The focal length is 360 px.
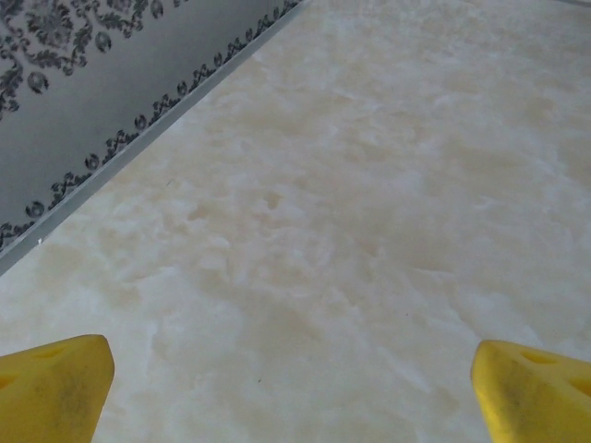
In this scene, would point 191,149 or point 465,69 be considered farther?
point 465,69

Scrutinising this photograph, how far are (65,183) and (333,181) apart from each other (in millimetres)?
217

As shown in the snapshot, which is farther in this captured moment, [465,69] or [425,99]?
[465,69]

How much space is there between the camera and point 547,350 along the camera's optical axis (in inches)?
7.15

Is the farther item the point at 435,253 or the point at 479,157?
the point at 479,157

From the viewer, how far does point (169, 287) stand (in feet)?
0.68

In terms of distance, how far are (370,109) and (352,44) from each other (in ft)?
0.32

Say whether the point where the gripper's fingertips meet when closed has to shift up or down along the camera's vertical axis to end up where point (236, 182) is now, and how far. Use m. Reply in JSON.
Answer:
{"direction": "up", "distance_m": 0.063}

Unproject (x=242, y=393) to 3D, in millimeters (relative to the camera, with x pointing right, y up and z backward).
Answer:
(-23, -82, -174)

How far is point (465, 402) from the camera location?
0.556 feet

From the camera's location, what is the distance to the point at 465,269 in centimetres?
20.8

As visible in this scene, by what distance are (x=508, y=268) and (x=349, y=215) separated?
9.6cm

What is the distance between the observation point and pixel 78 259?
0.718 feet

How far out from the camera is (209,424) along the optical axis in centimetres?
16.7

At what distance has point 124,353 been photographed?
18.7 cm

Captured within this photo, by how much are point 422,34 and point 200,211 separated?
0.925 ft

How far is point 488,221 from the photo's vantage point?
226 millimetres

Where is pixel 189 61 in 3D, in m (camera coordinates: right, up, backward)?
(-0.099, 0.162, -0.359)

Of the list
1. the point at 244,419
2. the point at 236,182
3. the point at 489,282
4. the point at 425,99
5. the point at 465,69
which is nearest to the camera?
the point at 244,419

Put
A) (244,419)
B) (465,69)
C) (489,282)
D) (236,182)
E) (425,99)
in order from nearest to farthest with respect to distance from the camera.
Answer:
(244,419)
(489,282)
(236,182)
(425,99)
(465,69)

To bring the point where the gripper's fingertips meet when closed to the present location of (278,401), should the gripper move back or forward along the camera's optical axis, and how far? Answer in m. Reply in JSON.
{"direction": "forward", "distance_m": 0.078}

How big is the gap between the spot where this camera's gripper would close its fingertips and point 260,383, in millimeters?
95

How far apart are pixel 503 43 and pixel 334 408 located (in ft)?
1.17

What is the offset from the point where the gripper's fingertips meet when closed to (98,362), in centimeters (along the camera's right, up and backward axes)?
(-4.8, 0.0, 0.5)

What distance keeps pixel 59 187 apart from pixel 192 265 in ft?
0.52

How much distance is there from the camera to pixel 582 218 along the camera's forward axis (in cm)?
22.5

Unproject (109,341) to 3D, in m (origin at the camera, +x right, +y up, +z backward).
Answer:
(-0.095, -0.062, -0.190)
